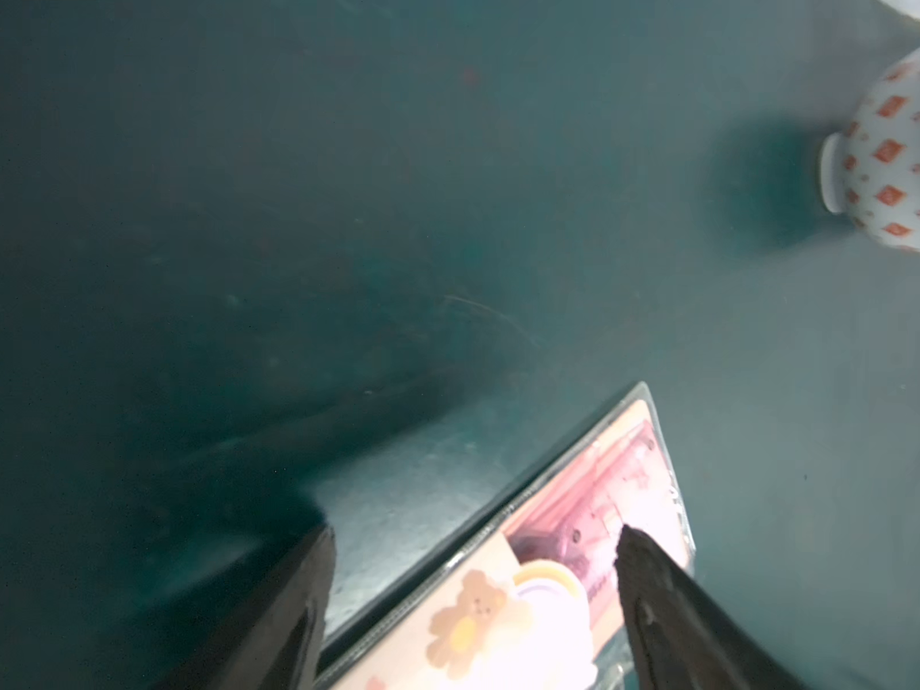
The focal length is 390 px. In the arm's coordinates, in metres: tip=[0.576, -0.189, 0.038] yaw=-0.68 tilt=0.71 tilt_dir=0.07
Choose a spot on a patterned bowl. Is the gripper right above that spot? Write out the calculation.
Patterned bowl: at (899, 144)
Going straight down, the gripper lands at: (444, 524)
Gap right in the image ≈ 0.245 m
Gap up in the image ≈ 0.144 m
Image right, in the arm's axes = (cos(yaw), sin(yaw)) = (cos(-0.68), sin(-0.68)) = (0.778, -0.629)
Image up, in the arm's axes = (-sin(yaw), cos(yaw)) = (0.629, 0.778)
Move = gap right × image right + gap up × image up = 0.245 × (0.778, -0.629) + 0.144 × (0.629, 0.778) = (0.281, -0.042) m
Target = tip + move = (0.576, -0.189) + (0.281, -0.042) = (0.857, -0.231) m
Length of the move = √(0.281² + (-0.042)²) = 0.284 m
Lined up (within 0.02 m)? 0.284 ≥ 0.02, so no
